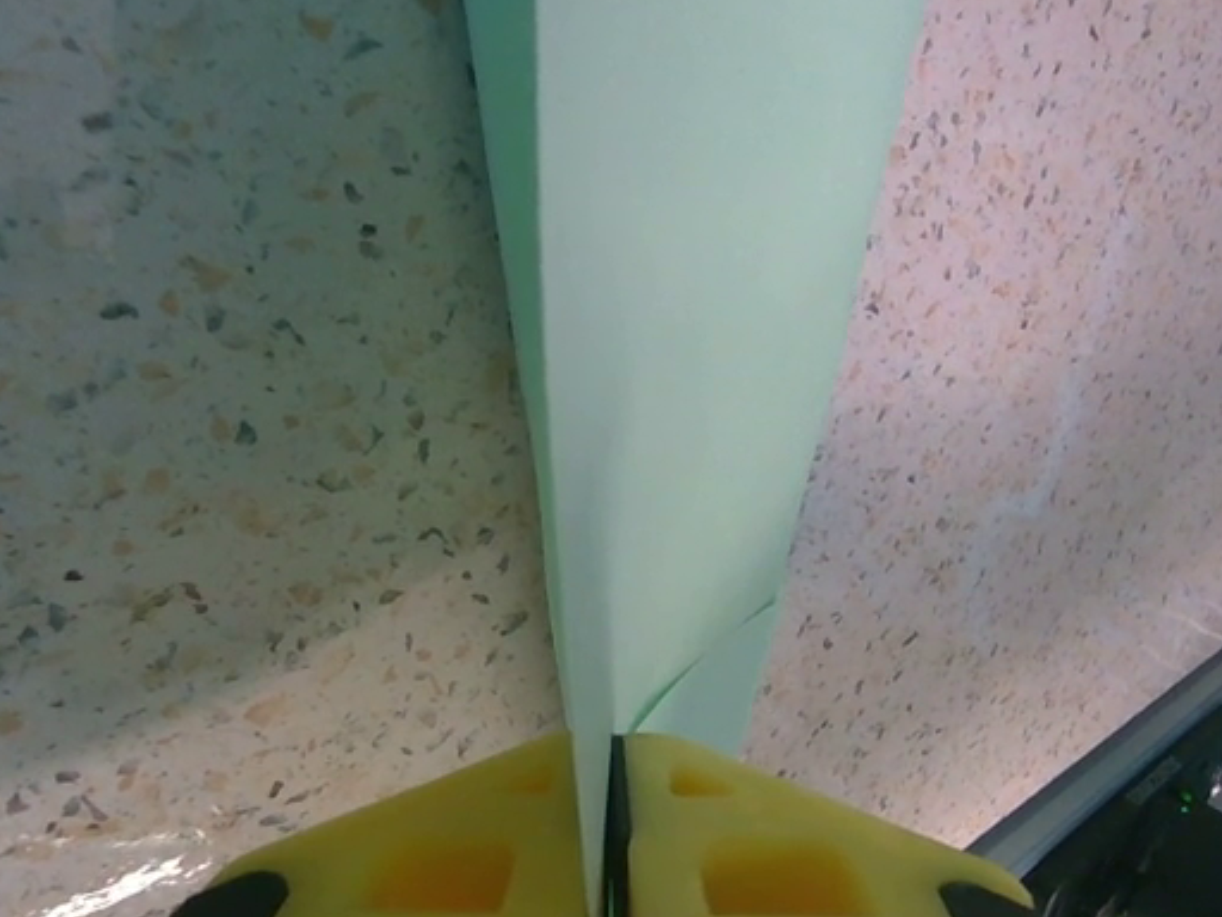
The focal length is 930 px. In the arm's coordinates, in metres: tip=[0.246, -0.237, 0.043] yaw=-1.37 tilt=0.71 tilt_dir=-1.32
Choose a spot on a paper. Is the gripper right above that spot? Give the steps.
Paper: at (698, 27)
Going straight down, the gripper lands at: (435, 616)
Offset right in the image ≈ 0.039 m
Offset up in the image ≈ 0.068 m
Image right, in the arm's axes = (cos(yaw), sin(yaw)) = (cos(-1.37), sin(-1.37)) = (0.199, -0.980)
Image up, in the arm's axes = (-sin(yaw), cos(yaw)) = (0.980, 0.199)
Move = offset right · image right + offset up · image up = 0.039 · (0.199, -0.980) + 0.068 · (0.980, 0.199) = (0.074, -0.025) m
Goal = tip + move = (0.246, -0.237) + (0.074, -0.025) = (0.320, -0.262) m
Distance to move = √(0.074² + (-0.025)²) = 0.078 m
Lined up (within 0.02 m)? 0.078 ≥ 0.02, so no
